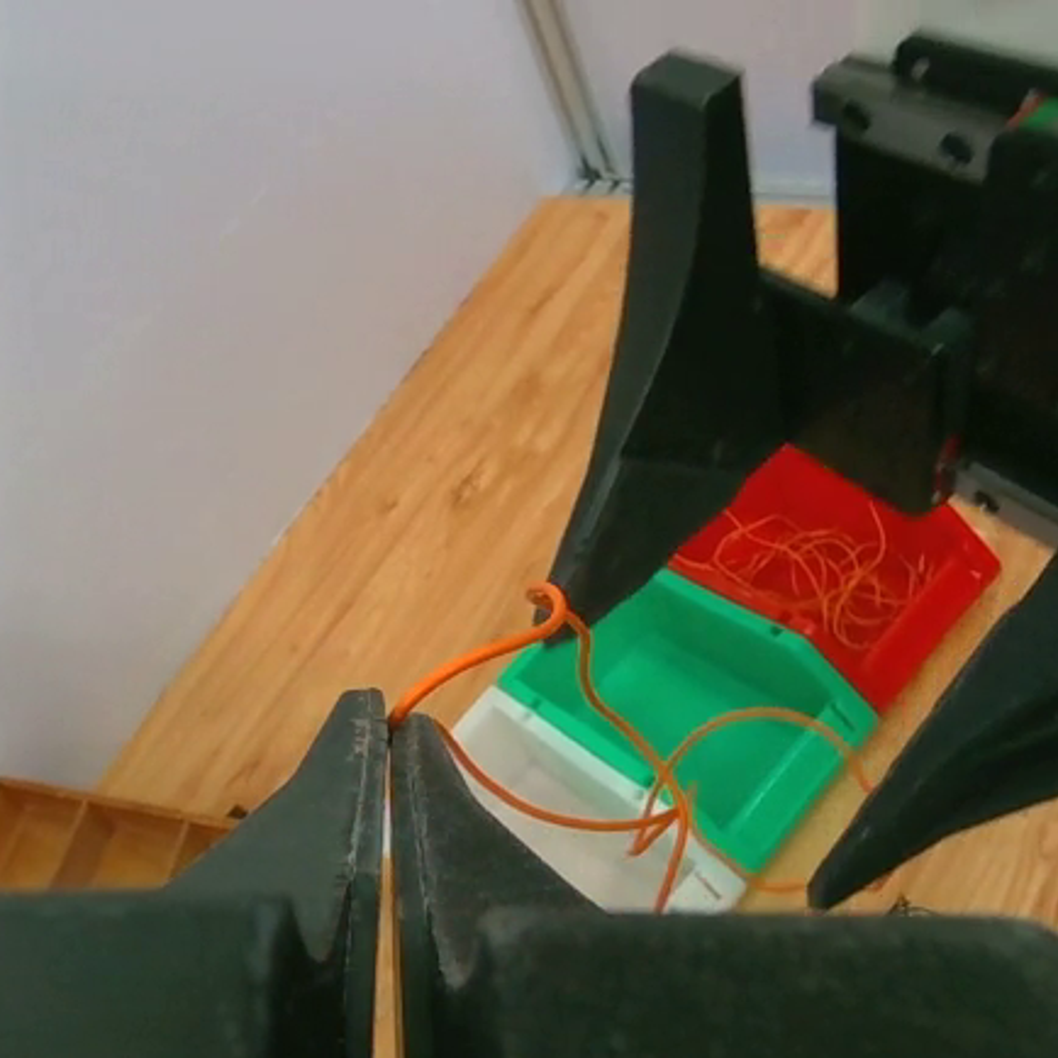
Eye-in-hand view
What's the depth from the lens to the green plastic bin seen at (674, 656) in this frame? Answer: About 695 mm
